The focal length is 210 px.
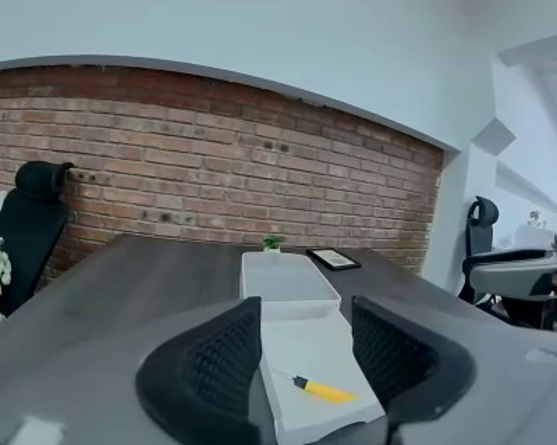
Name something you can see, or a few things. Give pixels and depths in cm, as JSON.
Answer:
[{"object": "screwdriver", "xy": [329, 392], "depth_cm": 26.0}]

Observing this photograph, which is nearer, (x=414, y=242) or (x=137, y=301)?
(x=137, y=301)

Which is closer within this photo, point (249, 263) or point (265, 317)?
point (265, 317)

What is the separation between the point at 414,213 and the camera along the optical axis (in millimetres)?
1095

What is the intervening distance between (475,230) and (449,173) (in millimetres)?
403

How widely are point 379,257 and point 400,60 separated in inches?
38.33

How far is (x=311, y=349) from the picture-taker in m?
0.359

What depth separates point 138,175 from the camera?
0.762 m

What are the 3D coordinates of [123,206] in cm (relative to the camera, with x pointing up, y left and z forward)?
(5.3, 63.9, 77.5)

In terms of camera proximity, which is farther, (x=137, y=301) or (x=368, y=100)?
(x=368, y=100)

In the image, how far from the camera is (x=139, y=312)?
1.323ft

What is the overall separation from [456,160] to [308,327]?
129.3 cm

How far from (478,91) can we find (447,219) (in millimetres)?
809

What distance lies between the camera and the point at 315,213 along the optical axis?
3.140 ft

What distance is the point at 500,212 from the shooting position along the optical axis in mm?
1259

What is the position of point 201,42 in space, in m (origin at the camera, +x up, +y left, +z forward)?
(0.620, 0.292, 0.571)

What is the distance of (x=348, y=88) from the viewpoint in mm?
715

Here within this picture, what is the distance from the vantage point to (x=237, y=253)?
0.815 meters
